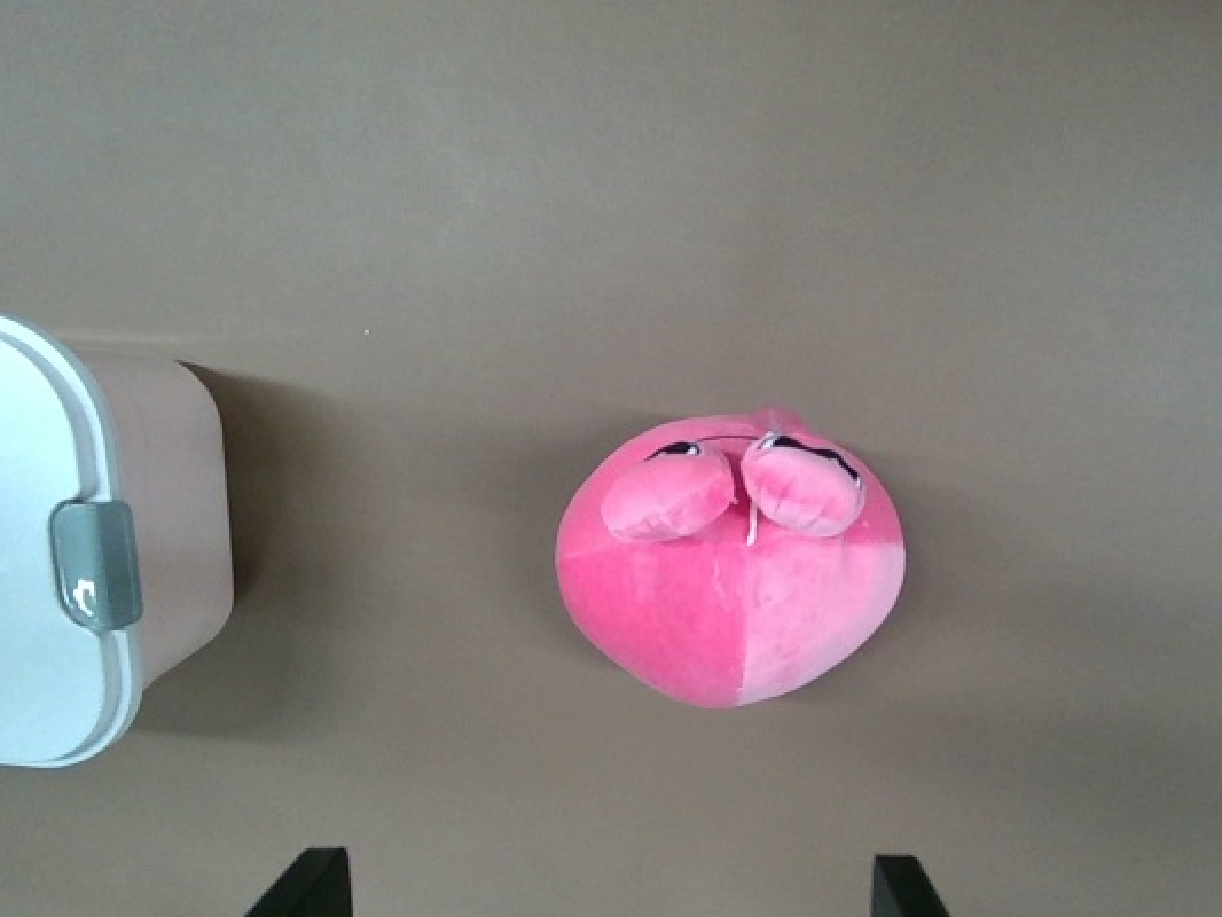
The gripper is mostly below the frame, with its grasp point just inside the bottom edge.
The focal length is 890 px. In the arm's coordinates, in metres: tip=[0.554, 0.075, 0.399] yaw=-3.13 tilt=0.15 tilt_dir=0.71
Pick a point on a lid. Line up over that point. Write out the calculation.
Lid: pixel (40, 562)
Where the gripper would land: (714, 564)
Offset right in the image ≈ -0.331 m
Offset up in the image ≈ 0.002 m
Image right, in the arm's axes = (cos(yaw), sin(yaw)) = (cos(-3.13), sin(-3.13)) = (-1.000, -0.012)
Image up, in the arm's axes = (-sin(yaw), cos(yaw)) = (0.012, -1.000)
Move = offset right × image right + offset up × image up = -0.331 × (-1.000, -0.012) + 0.002 × (0.012, -1.000) = (0.331, 0.002) m
Goal = tip + move = (0.554, 0.075) + (0.331, 0.002) = (0.885, 0.077) m
Length of the move = √(0.331² + 0.002²) = 0.331 m
Already lined up (within 0.02 m)? 0.331 ≥ 0.02, so no
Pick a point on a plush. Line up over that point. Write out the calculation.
Plush: pixel (732, 544)
Where the gripper would land: (714, 564)
Offset right in the image ≈ 0.008 m
Offset up in the image ≈ 0.010 m
Image right, in the arm's axes = (cos(yaw), sin(yaw)) = (cos(-3.13), sin(-3.13)) = (-1.000, -0.012)
Image up, in the arm's axes = (-sin(yaw), cos(yaw)) = (0.012, -1.000)
Move = offset right × image right + offset up × image up = 0.008 × (-1.000, -0.012) + 0.010 × (0.012, -1.000) = (-0.008, -0.010) m
Goal = tip + move = (0.554, 0.075) + (-0.008, -0.010) = (0.546, 0.065) m
Length of the move = √((-0.008)² + (-0.010)²) = 0.013 m
Already lined up (within 0.02 m)? 0.013 < 0.02, so yes
